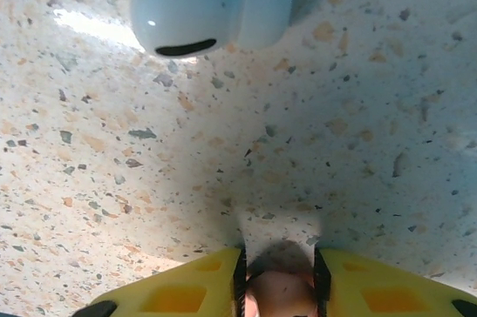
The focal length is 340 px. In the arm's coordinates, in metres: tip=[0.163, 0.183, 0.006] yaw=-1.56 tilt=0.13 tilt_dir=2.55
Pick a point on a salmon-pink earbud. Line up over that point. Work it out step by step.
Salmon-pink earbud: at (283, 307)
Spot straight below the gripper: (281, 265)
Gap right in the image: about 0.001 m
Gap up in the image: about -0.001 m
Image right, in the arm's axes = (cos(yaw), sin(yaw)) = (cos(-1.56), sin(-1.56)) = (0.011, -1.000)
Image up, in the arm's axes = (-sin(yaw), cos(yaw)) = (1.000, 0.011)
Move = gap right * image right + gap up * image up = 0.001 * (0.011, -1.000) + (-0.001) * (1.000, 0.011) = (-0.001, -0.001) m
Goal = tip + move = (0.163, 0.183) + (-0.001, -0.001) = (0.162, 0.182) m
Distance to move = sqrt((-0.001)^2 + (-0.001)^2) = 0.001 m
Lined up to begin with (within 0.02 m)? 0.001 < 0.02, so yes
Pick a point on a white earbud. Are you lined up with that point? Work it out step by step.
White earbud: at (209, 1)
Spot straight below the gripper: (281, 265)
Gap right in the image: about -0.008 m
Gap up in the image: about 0.071 m
Image right, in the arm's axes = (cos(yaw), sin(yaw)) = (cos(-1.56), sin(-1.56)) = (0.011, -1.000)
Image up, in the arm's axes = (-sin(yaw), cos(yaw)) = (1.000, 0.011)
Move = gap right * image right + gap up * image up = -0.008 * (0.011, -1.000) + 0.071 * (1.000, 0.011) = (0.071, 0.009) m
Goal = tip + move = (0.163, 0.183) + (0.071, 0.009) = (0.234, 0.192) m
Distance to move = sqrt(0.071^2 + 0.009^2) = 0.072 m
Lined up (within 0.02 m)? 0.072 >= 0.02, so no
